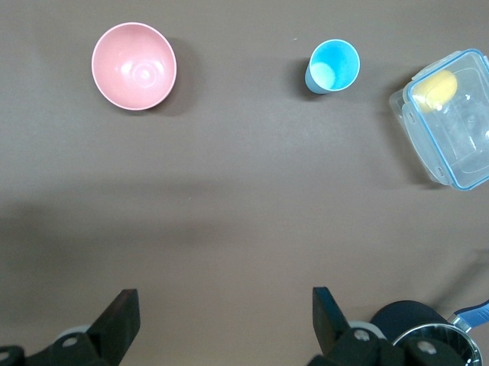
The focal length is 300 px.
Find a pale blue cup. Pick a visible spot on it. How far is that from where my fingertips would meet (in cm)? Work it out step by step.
Where the fingertips would meet: at (226, 291), depth ≈ 16.4 cm
Pale blue cup: at (333, 68), depth ≈ 51.4 cm
Forward = object depth - fingertip depth = 51.4 - 16.4 = 35.0 cm
Right of the fingertips ≈ 16.3 cm
Down from the fingertips ≈ -26.3 cm
Distance = √(forward² + right² + down²) = √(35.0² + 16.3² + (-26.3)²) = 46.7 cm
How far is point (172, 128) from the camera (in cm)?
53.1
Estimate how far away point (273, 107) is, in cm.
53.0
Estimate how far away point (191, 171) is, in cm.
54.0
